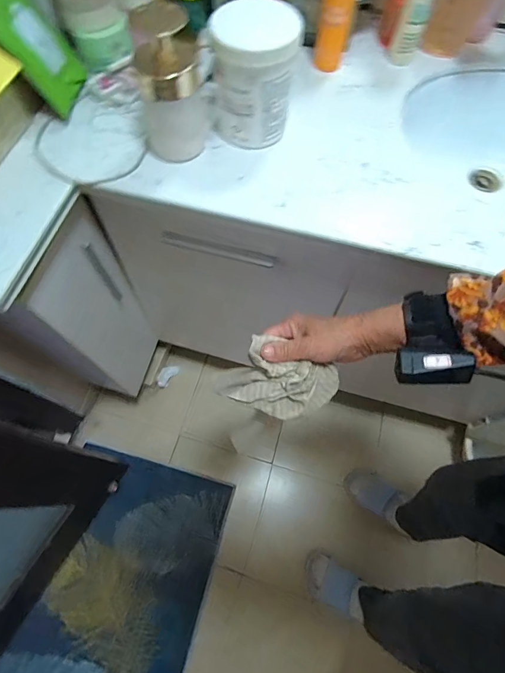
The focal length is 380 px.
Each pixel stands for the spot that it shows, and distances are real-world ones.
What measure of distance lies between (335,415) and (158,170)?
0.967 metres

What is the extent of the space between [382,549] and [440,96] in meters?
1.093

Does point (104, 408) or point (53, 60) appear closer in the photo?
point (53, 60)

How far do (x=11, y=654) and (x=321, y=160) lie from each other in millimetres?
1420

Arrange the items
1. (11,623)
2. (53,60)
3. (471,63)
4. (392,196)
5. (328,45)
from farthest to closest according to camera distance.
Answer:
(11,623)
(392,196)
(471,63)
(328,45)
(53,60)

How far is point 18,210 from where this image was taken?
509 millimetres

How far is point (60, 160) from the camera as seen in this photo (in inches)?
21.53

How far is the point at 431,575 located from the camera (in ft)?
3.383

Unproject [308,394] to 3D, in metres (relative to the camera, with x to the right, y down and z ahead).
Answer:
(0.064, 0.066, 0.444)

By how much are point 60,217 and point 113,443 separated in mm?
865

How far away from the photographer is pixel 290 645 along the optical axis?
3.310 ft

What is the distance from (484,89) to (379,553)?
1.113 meters

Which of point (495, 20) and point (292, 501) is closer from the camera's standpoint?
point (495, 20)

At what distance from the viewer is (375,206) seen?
0.825 meters

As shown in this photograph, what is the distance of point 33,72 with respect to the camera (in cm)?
50.9

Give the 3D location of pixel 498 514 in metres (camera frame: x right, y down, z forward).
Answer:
(0.289, 0.210, 0.469)

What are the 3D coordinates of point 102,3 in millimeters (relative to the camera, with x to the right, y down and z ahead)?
(-231, -513, 573)

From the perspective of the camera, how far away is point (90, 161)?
0.551 meters

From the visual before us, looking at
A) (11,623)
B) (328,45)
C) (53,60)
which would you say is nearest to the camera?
(53,60)

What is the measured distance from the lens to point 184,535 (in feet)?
3.674

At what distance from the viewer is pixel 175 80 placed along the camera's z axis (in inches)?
17.54

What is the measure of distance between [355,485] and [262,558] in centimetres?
33.4

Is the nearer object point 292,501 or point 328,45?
point 328,45
